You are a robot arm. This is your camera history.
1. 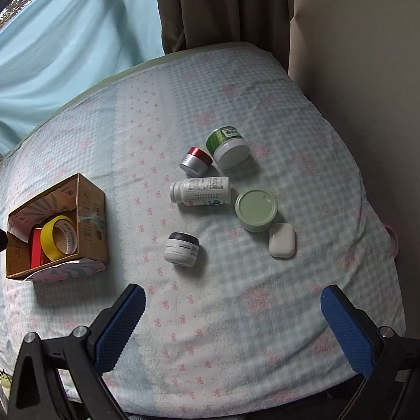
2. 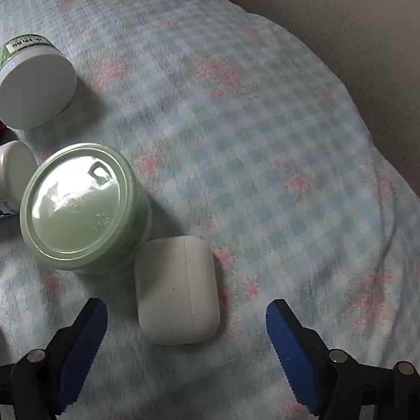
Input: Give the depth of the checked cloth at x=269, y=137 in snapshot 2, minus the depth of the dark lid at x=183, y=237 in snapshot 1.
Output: -16.3 centimeters
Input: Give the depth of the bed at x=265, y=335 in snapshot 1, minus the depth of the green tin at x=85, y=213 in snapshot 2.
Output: 18.8 centimeters
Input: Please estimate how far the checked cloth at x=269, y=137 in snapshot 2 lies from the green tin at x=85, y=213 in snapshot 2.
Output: 13.2 centimeters
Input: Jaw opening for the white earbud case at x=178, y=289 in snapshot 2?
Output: 4.4 centimeters
